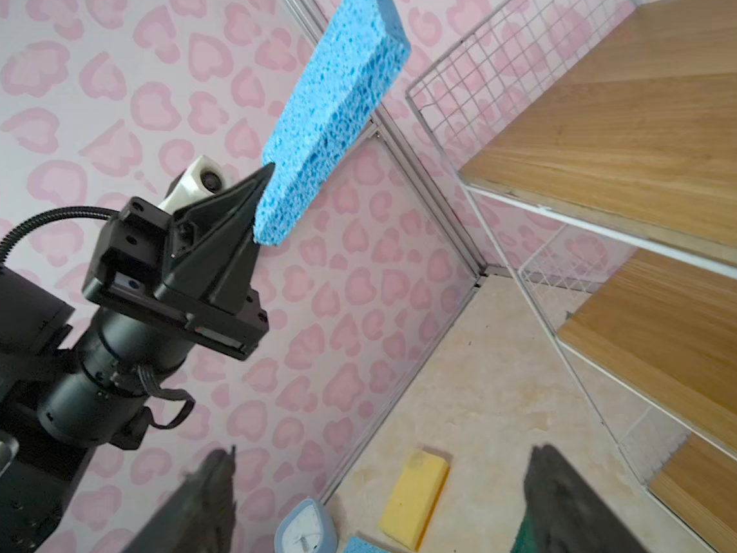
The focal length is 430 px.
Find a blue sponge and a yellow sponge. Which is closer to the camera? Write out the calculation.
Blue sponge: at (363, 51), depth: about 17.3 cm
Yellow sponge: at (405, 516), depth: about 61.0 cm
Comparison: 17.3 < 61.0
Closer to the camera: blue sponge
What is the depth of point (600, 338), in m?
0.347
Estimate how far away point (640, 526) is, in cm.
45.4
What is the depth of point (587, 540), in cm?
6.7
